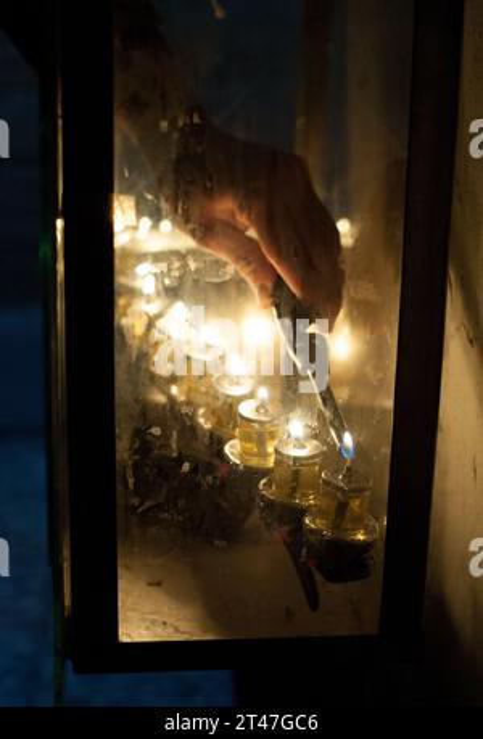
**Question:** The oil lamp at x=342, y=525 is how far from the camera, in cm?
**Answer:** About 64.1 centimeters from the camera.

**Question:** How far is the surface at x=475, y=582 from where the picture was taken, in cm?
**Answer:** It's about 61.0 centimeters away.

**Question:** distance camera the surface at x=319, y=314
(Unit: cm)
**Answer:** 65.5 centimeters or so.

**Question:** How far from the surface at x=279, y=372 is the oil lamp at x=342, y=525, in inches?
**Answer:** My estimate is 4.0 inches.

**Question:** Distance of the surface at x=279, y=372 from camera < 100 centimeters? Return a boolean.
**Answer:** true

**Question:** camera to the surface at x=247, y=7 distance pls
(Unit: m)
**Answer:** The surface at x=247, y=7 sits about 0.614 meters away.

